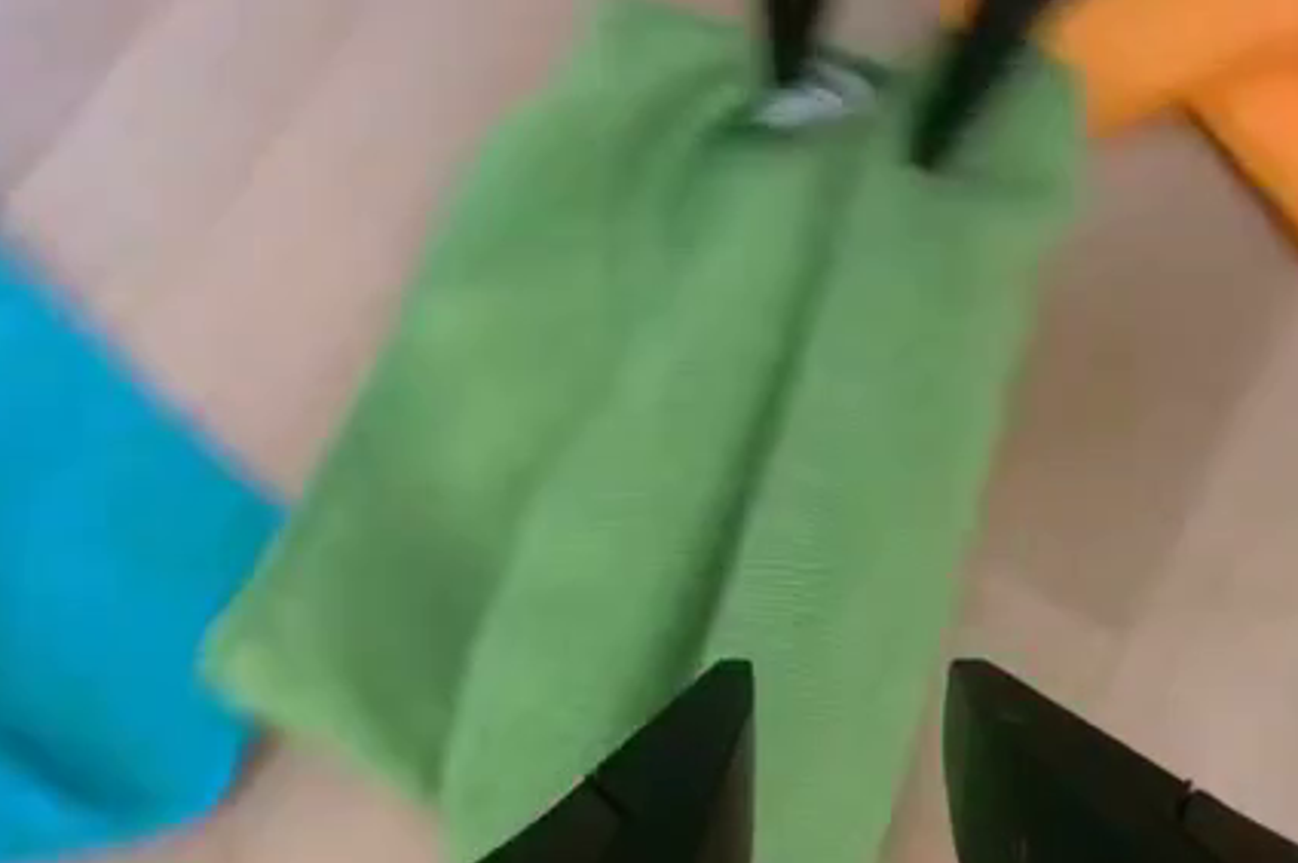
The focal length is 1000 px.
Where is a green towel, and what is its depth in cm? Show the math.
Position in the image: (653, 475)
Edge pixels: (417, 279), (956, 569)
Span in the image = √((956 − 417)² + (569 − 279)²) = 612 px
Real span ≈ 13.9 cm
Distance = focal length × real span / span in the image = 1000 × 13.9 / 612 = 22.7 cm
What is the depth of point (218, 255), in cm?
23.7
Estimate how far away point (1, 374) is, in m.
0.227
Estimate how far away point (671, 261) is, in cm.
23.0
